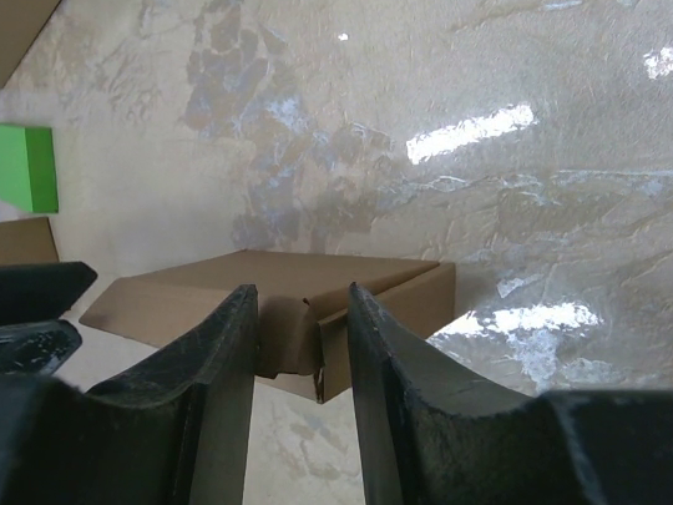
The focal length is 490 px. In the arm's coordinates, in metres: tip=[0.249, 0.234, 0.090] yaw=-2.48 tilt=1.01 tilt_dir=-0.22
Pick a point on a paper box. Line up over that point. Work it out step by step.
Paper box: at (16, 242)
Where the gripper would land: (304, 296)
Gap right in the picture: about -0.435 m
Gap up in the picture: about -0.041 m, after correcting for the viewing angle (in raw pixels, the point is above the landing spot)
Picture right, in the arm's axes = (cos(yaw), sin(yaw)) = (cos(-2.48), sin(-2.48)) = (-0.789, -0.614)
Picture up, in the arm's axes = (-sin(yaw), cos(yaw)) = (0.614, -0.789)
Move = gap right * picture right + gap up * picture up = -0.435 * (-0.789, -0.614) + (-0.041) * (0.614, -0.789) = (0.318, 0.299) m
New position = tip + move = (0.249, 0.234) + (0.318, 0.299) = (0.567, 0.533) m
Distance to move = sqrt(0.318^2 + 0.299^2) = 0.436 m
Already lined up (within 0.02 m)? 0.436 >= 0.02, so no
